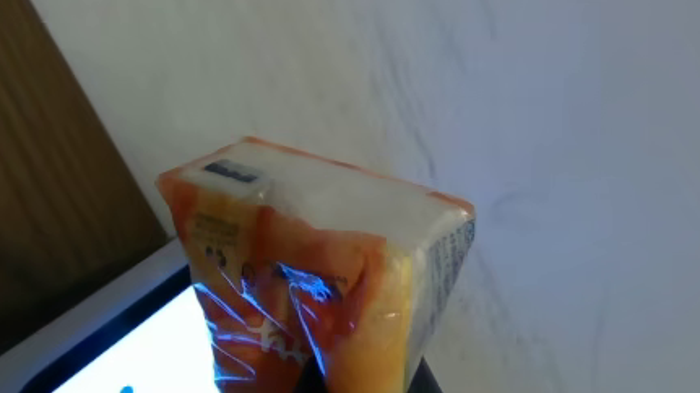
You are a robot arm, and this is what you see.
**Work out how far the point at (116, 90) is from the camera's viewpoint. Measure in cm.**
about 22.4 centimeters

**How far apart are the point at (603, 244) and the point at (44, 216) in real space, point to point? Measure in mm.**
about 215 millimeters

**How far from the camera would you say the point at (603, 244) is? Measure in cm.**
about 18.8 centimeters

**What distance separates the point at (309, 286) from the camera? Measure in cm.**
about 8.4 centimeters

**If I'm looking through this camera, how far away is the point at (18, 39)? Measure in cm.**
about 22.6 centimeters

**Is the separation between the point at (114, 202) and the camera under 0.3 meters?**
yes

